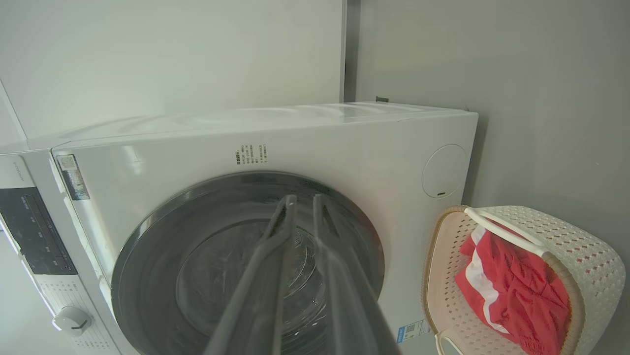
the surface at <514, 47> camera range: 0.41 metres
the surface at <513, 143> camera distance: 0.43 metres
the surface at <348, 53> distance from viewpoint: 0.91 metres
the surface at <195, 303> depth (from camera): 0.47 metres
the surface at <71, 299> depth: 0.43 metres
